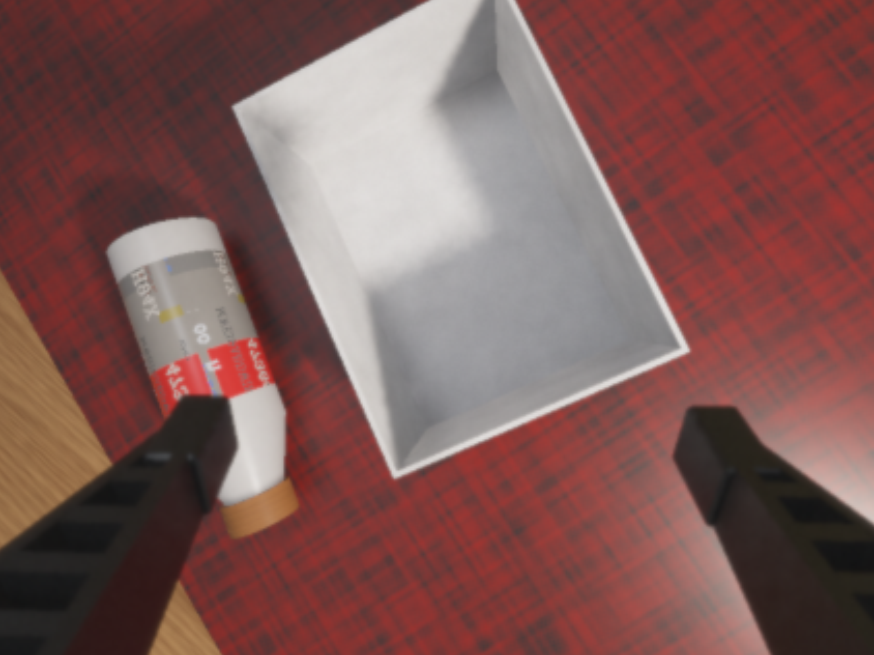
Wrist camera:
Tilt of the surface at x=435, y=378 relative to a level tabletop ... 0 degrees
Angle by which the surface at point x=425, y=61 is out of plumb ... 0 degrees
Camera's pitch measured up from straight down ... 7 degrees
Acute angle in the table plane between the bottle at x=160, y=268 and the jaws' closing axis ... 67 degrees
